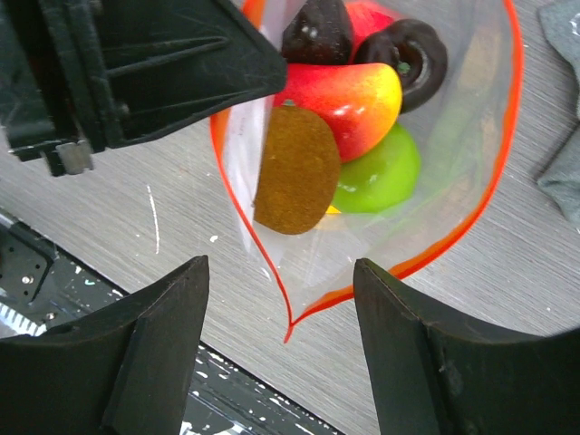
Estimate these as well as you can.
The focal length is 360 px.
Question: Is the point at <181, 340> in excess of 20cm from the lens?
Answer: No

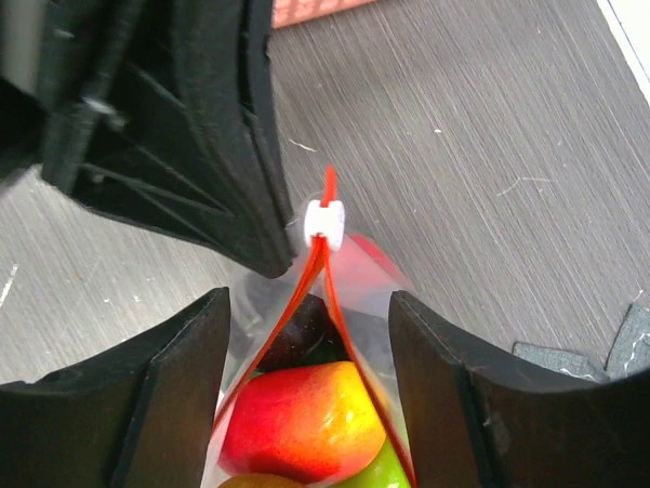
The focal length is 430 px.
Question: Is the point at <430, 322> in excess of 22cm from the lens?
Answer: No

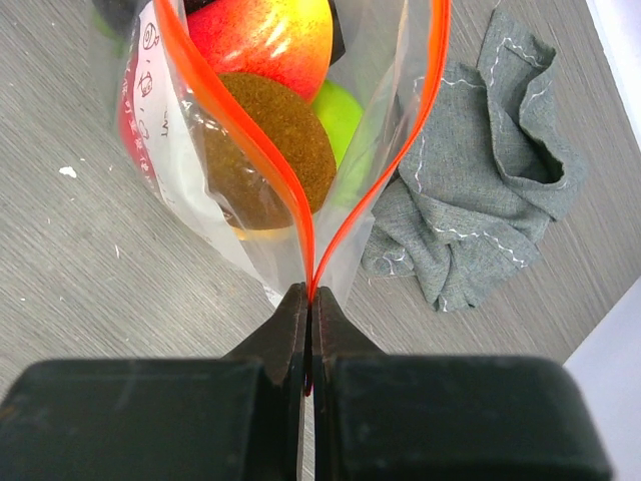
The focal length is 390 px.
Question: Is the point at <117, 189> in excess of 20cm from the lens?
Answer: Yes

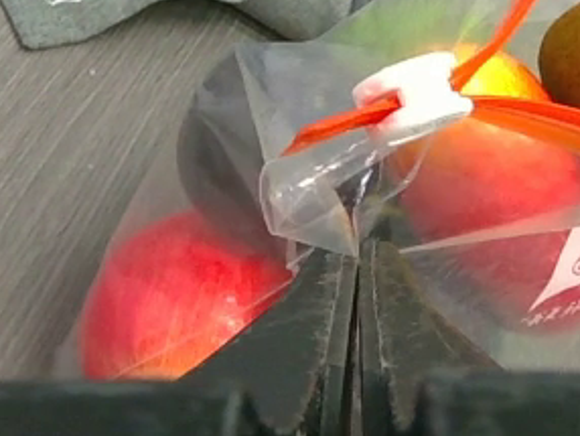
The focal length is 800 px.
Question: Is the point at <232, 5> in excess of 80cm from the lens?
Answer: No

